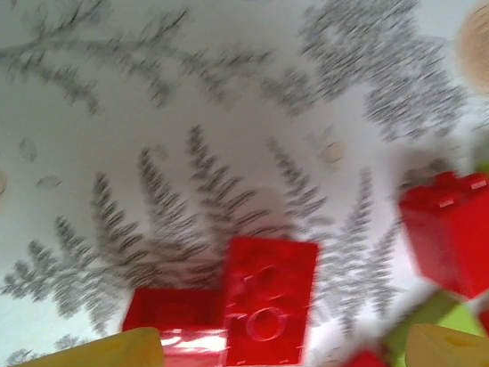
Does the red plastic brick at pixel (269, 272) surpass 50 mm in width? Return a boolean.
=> false
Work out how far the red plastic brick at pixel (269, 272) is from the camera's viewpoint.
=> about 12.4 cm
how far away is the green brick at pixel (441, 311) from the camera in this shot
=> about 16.0 cm
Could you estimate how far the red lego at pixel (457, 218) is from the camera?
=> about 12.7 cm
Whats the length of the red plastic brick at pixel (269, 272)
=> about 4.7 cm
